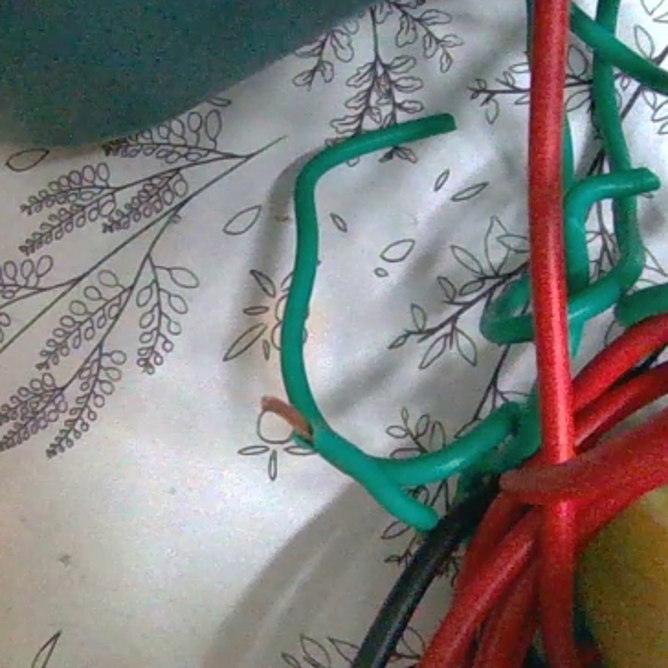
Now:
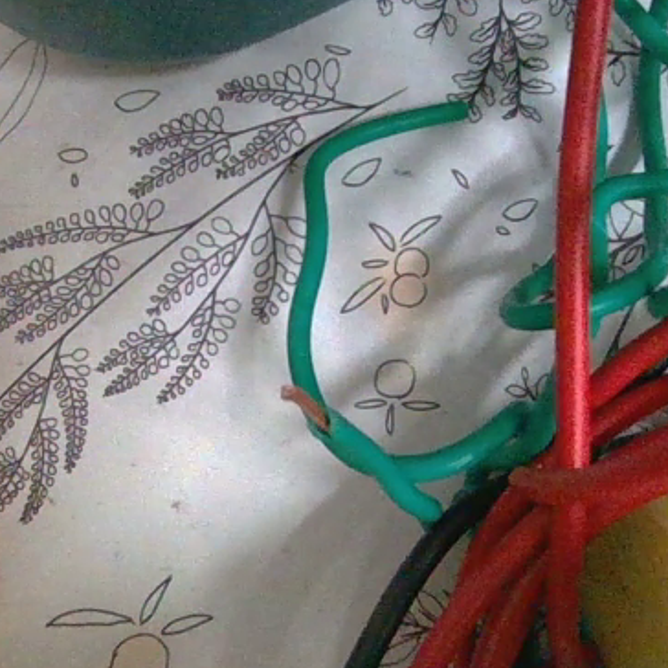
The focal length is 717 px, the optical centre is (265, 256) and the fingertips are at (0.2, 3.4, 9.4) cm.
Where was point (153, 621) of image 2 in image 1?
out of view
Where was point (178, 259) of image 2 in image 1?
[66, 314]
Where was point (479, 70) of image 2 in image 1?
[356, 114]
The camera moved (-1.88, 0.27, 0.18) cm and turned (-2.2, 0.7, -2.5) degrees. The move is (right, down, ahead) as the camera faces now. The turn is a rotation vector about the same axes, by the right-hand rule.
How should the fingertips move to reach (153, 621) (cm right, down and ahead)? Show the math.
In image 1: out of view, so can't triangulate
Estimated depth ≈ 9.7 cm
Right of the camera = (x - centre x) × depth / focal length = (153 - 265) × 9.7 / 717 = -1.5 cm
Down from the camera = (y - centre y) × depth / focal length = (621 - 256) × 9.7 / 717 = 4.9 cm
From the fingertips = (right, down, depth) - fingertips = (-1.5, 4.9, 9.7) - (0.2, 3.4, 9.4) = (-1.7, 1.5, 0.3) cm
Between the fingers? maybe
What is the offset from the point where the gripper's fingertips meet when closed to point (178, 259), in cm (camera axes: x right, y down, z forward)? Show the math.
In image 1: (66, 314)
Lens distortion: small
Corrected for the turn = (66, 314) rotated by (2.2, -0.7, 2.5) degrees = (55, 278)
Disparity in x = 55 - 178 = -123 px
Pixels from centre = 55 - 265 = -210 px
Depth = (focal length × move right - pixels from centre × move ahead) / disparity = (717 × (-1.88) - (-210) × 0.18) / (-123) = (-1347.96 - (-37.8)) / (-123) = -1310.16 / (-123) = 10.7 cm
Right of the camera = (x - centre x) × depth / focal length = (178 - 265) × 10.7 / 717 = -1.3 cm
Down from the camera = (y - centre y) × depth / focal length = (259 - 256) × 10.7 / 717 = 0.0 cm
From the fingertips = (right, down, depth) - fingertips = (-1.3, 0.0, 10.7) - (0.2, 3.4, 9.4) = (-1.5, -3.4, 1.3) cm
Between the fingers? no
